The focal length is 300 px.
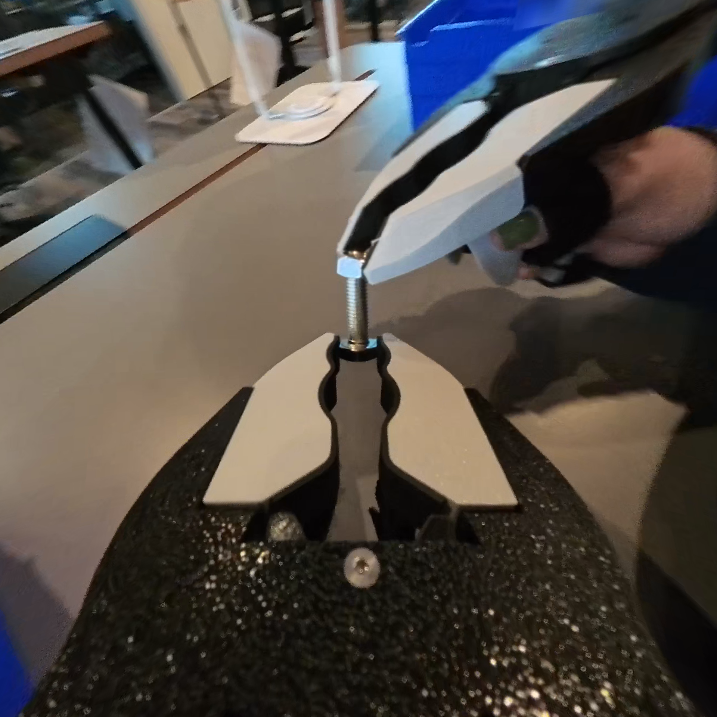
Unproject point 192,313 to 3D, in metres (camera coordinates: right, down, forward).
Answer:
(-0.149, -0.041, 0.270)

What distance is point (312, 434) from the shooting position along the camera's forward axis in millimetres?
79

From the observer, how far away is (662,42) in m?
0.091

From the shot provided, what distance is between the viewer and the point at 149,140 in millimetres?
1738

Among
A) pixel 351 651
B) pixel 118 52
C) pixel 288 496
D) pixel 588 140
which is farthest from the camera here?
pixel 118 52

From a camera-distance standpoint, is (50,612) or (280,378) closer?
(280,378)

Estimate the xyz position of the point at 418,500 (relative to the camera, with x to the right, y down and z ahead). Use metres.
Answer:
(0.014, 0.032, 0.068)

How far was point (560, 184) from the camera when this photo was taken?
0.097m

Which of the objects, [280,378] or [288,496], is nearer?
[288,496]

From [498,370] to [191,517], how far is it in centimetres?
18.3

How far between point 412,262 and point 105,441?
0.785 ft

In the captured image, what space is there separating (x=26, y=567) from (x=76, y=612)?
0.049 metres

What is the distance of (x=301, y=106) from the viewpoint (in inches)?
19.12

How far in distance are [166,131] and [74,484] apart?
3.708m

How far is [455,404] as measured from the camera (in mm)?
89

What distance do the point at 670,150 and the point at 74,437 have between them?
1.196 feet

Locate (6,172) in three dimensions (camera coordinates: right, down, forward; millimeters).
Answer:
(-1798, -948, 1535)

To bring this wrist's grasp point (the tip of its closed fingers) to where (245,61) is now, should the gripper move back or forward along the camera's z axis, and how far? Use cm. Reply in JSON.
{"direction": "forward", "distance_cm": 28.9}

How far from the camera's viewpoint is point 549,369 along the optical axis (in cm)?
18.9

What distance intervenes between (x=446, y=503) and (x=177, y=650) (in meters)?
0.050

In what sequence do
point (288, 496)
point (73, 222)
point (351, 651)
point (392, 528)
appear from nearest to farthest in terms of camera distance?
point (351, 651) → point (288, 496) → point (392, 528) → point (73, 222)

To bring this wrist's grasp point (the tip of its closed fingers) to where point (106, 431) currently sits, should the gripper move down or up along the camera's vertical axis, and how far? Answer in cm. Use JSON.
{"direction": "down", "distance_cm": 6.1}

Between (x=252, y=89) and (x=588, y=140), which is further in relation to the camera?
(x=252, y=89)

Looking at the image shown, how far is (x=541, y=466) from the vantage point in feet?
0.234

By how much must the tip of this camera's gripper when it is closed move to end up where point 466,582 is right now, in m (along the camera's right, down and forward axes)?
(0.017, 0.045, -0.096)

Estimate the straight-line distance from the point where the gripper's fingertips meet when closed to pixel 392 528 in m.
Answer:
0.098

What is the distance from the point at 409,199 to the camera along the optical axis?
0.409 ft
